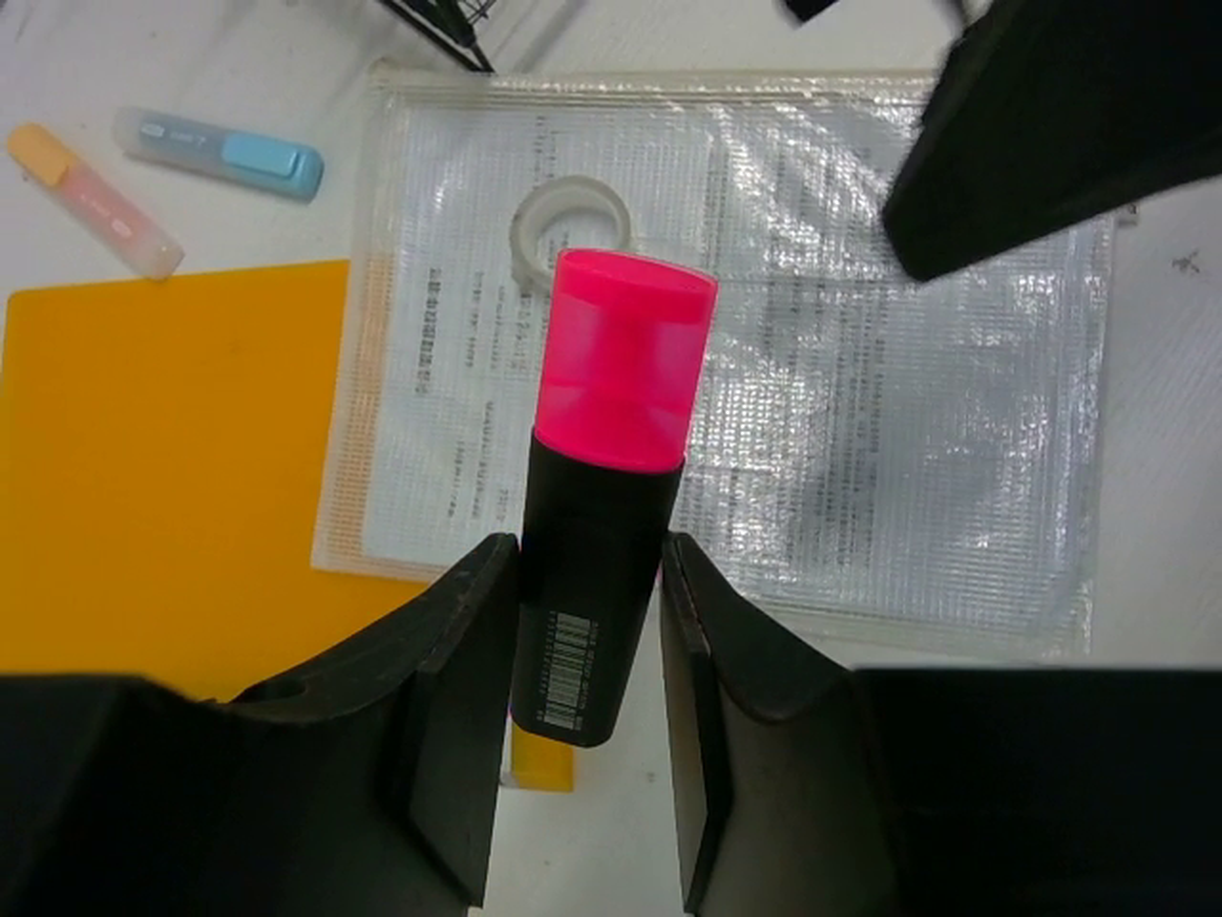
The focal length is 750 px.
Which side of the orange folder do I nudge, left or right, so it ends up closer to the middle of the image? Left
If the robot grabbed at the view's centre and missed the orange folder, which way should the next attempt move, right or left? Left
